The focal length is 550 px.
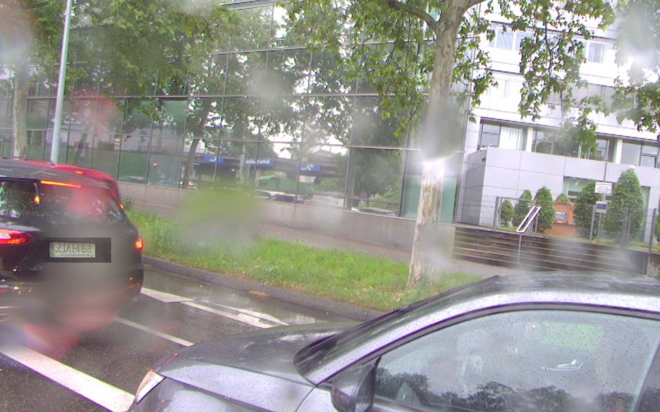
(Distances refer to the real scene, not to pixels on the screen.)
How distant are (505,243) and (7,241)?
1649 centimetres

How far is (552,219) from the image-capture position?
91.0ft

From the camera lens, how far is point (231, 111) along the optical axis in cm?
3401

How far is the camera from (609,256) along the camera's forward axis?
16.8 meters

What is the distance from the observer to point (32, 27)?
17.7m

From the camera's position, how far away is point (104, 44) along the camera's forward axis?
17.5 metres

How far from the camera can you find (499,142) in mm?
43857

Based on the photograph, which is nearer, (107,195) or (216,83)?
(107,195)

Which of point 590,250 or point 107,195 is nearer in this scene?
point 107,195

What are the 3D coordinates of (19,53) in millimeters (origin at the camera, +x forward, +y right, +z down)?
(17073, -8799, -4193)

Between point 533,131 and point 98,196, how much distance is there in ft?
139

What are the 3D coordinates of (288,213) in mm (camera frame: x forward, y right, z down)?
(23844, -1676, 317)

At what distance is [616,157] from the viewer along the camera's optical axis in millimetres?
42718

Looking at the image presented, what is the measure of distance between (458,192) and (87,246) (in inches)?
603

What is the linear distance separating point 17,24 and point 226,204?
36.6 feet

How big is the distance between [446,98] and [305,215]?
46.2 feet

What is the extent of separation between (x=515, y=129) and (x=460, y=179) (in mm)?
27686

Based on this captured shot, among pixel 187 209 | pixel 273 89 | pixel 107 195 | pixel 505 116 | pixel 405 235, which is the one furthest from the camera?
pixel 505 116

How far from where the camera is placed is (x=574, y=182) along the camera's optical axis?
1467 inches

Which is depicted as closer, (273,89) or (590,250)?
(590,250)

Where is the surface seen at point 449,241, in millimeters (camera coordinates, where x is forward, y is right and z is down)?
(19040, 4200, 1178)

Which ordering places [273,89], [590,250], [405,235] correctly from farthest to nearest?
[273,89], [405,235], [590,250]

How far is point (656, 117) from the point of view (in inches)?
329
